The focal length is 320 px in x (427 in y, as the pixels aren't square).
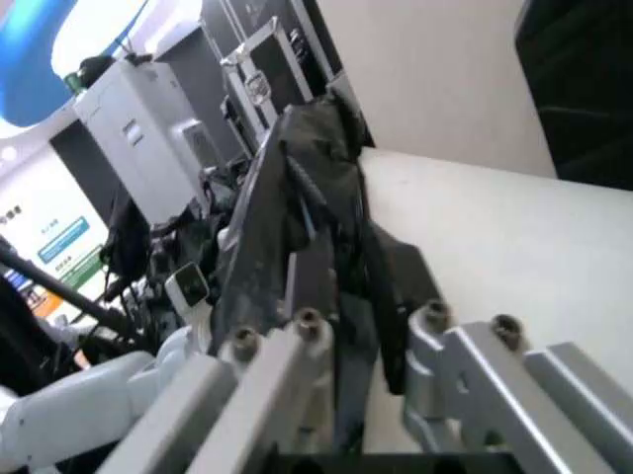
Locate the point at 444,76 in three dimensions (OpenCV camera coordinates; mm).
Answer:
(230, -209, 547)

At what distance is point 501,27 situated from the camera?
428 mm

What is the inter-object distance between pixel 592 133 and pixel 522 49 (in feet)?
0.349

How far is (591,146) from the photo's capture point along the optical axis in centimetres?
35.7

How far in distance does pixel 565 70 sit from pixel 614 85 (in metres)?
0.046

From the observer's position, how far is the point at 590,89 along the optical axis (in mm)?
335

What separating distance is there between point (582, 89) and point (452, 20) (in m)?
0.210

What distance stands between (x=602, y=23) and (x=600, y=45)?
16 millimetres

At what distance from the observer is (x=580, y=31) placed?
31.9cm

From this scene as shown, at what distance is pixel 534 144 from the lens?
18.57 inches

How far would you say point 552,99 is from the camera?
35.4cm

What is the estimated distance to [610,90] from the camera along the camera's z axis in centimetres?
32.8

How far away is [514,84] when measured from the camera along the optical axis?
452 millimetres

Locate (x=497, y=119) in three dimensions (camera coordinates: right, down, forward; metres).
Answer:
(0.296, -0.141, 0.504)

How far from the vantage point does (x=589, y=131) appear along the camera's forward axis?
13.85 inches

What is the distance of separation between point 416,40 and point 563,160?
0.288m

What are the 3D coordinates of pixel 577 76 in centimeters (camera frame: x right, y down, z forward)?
(28.4, -12.9, 33.5)

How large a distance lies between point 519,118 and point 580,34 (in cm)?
15.6
